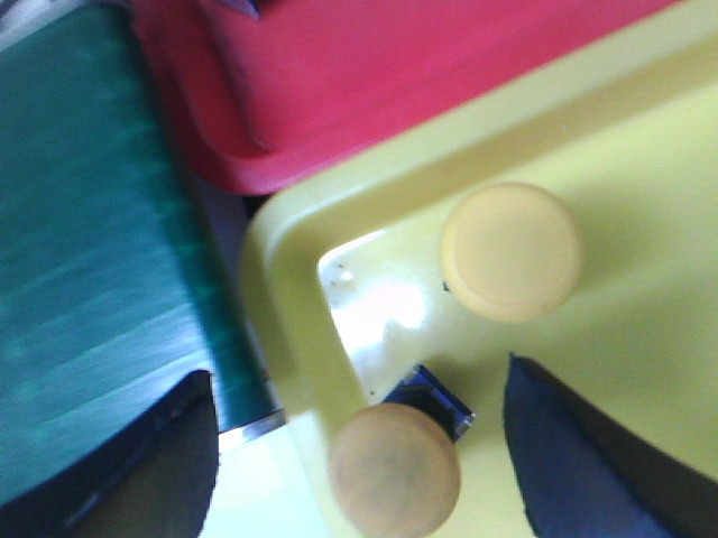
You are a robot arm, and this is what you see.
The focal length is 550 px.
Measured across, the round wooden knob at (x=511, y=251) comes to 4 cm.
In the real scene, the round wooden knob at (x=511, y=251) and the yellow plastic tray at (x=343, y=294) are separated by 10 cm, point to point.
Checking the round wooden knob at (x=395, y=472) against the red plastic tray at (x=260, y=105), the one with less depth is the round wooden knob.
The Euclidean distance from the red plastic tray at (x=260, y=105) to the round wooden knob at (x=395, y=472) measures 17 cm.
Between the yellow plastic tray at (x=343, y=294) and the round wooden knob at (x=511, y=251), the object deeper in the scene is the yellow plastic tray.
